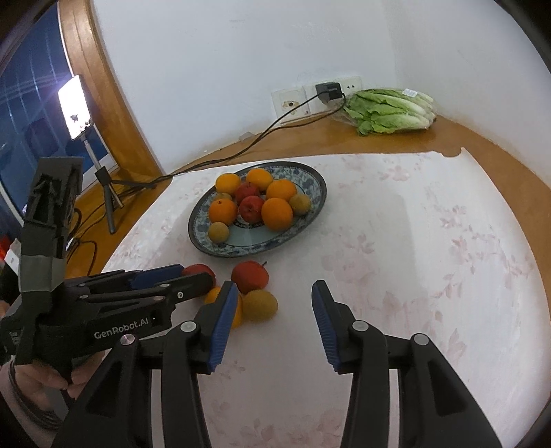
1. If this photo were mirrored left-to-right, would the small yellow fruit @ <219, 232> then appear to the left of the bagged lettuce?
no
2. If a sideways scanning beam hits the bagged lettuce after the orange @ <276, 209>, is it travelling toward the left or right?
right
3. Would someone be mistaken to describe the orange @ <276, 209> as smaller than the bagged lettuce?
no
4. Would it be a mistake to say the bagged lettuce is farther from the camera than the orange @ <276, 209>?
no
5. If you cropped rows off the top of the photo one at a time, which of the small yellow fruit @ <219, 232> or the bagged lettuce would disappear first?
the bagged lettuce
